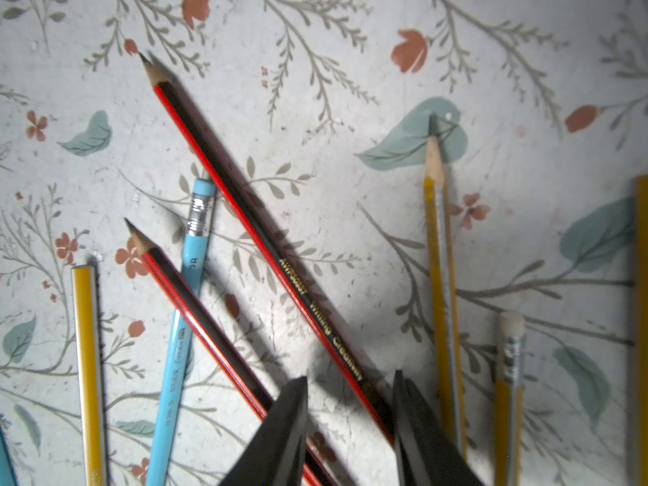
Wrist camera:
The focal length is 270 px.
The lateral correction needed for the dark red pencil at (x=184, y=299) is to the left.
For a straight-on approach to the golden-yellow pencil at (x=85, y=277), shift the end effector 11.4 cm left and 2.2 cm up.
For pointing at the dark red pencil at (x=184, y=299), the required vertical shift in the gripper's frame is up.
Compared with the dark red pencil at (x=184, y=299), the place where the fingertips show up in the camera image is lower.
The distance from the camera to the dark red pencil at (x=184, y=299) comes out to 9.8 cm.
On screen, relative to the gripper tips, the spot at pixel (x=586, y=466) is lower.
